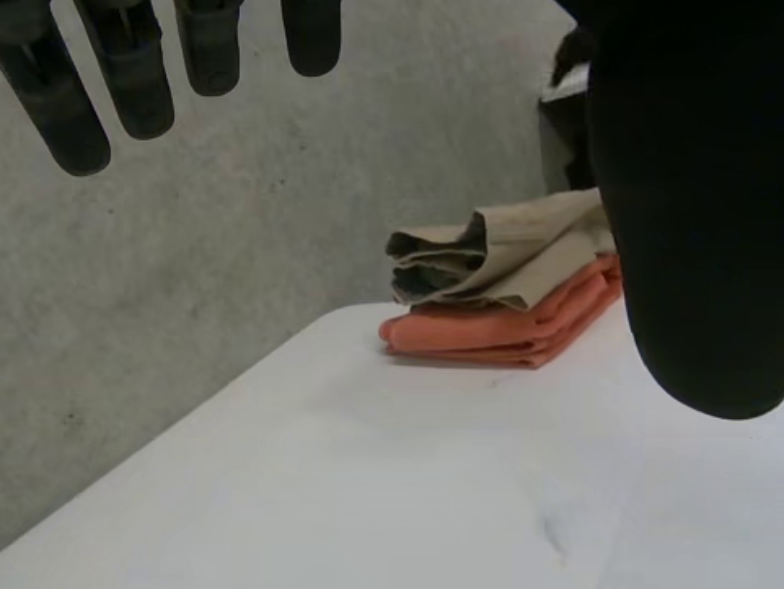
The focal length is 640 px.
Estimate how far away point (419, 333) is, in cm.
65.5
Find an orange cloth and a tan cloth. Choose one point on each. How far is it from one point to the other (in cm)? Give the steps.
Orange cloth: at (493, 335), depth ≈ 58.8 cm
Tan cloth: at (515, 250), depth ≈ 56.1 cm
Difference in the image plane ≈ 7.7 cm
Depth difference = 58.8 − 56.1 = 2.7 cm
Distance = √(difference in the image plane² + depth difference²) = √(7.7² + 2.7²) = 8.2 cm
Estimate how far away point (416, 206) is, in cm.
120.2
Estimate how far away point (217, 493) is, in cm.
57.0
